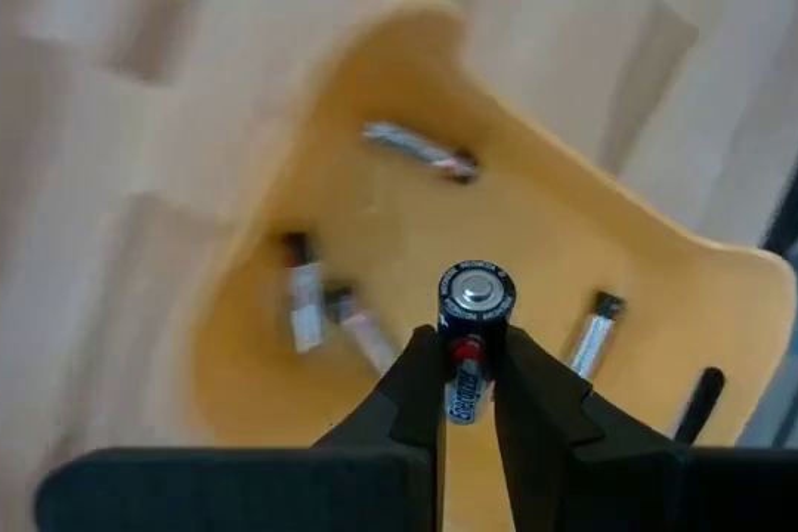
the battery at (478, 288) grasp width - 12 mm
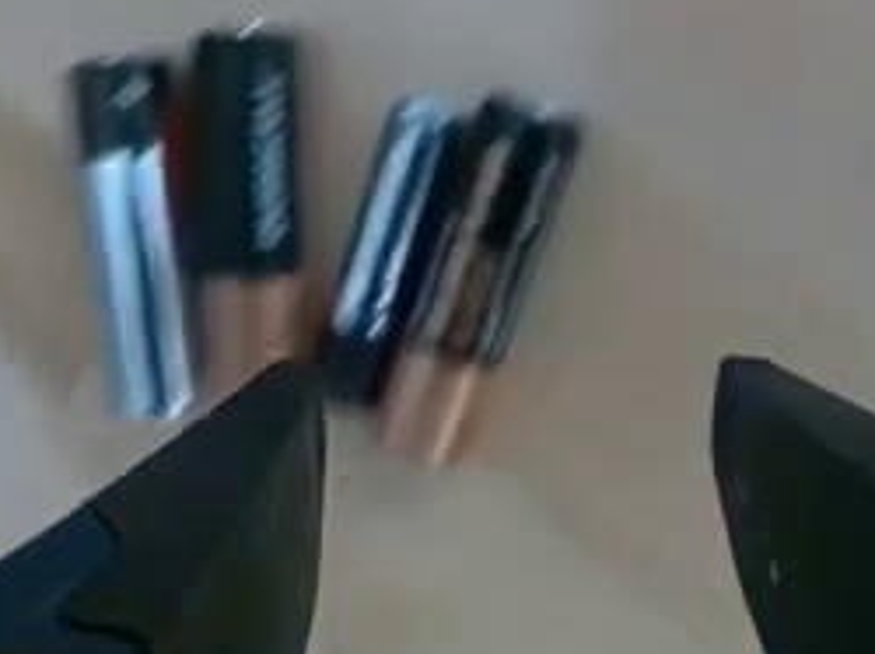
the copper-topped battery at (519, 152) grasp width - 13 mm
